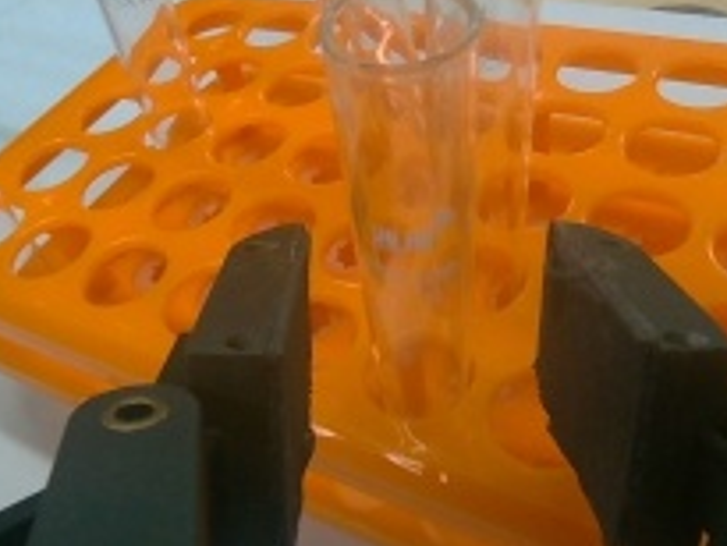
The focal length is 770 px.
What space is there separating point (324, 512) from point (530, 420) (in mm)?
51

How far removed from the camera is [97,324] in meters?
0.15

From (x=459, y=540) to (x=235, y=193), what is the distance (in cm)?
8.5

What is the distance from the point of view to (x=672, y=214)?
141mm

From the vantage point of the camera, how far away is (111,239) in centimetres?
16.4

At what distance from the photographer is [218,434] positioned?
78 mm

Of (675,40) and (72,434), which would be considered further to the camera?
(675,40)

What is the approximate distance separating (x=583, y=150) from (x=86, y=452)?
0.420 feet

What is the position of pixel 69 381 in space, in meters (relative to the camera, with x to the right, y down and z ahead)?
(-0.068, 0.025, 0.177)

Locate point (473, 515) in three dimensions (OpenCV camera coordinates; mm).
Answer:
(16, 36, 114)

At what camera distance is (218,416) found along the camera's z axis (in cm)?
7.8

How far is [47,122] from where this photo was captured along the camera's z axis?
0.20 metres

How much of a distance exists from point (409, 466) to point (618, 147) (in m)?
0.08

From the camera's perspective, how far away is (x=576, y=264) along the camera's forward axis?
0.09 m

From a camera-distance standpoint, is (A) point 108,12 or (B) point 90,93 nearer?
(A) point 108,12

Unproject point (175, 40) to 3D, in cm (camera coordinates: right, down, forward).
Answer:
(-4.1, -5.1, 17.2)

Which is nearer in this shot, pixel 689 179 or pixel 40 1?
pixel 689 179

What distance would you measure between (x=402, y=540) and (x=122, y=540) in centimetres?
9.2

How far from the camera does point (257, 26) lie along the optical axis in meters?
0.22

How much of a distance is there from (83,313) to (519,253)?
0.279 ft

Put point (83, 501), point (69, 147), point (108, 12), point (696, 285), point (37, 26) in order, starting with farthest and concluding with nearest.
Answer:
point (37, 26) > point (69, 147) > point (108, 12) > point (696, 285) > point (83, 501)

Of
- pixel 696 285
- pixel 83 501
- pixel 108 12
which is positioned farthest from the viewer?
pixel 108 12

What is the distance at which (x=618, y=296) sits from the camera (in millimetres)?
82
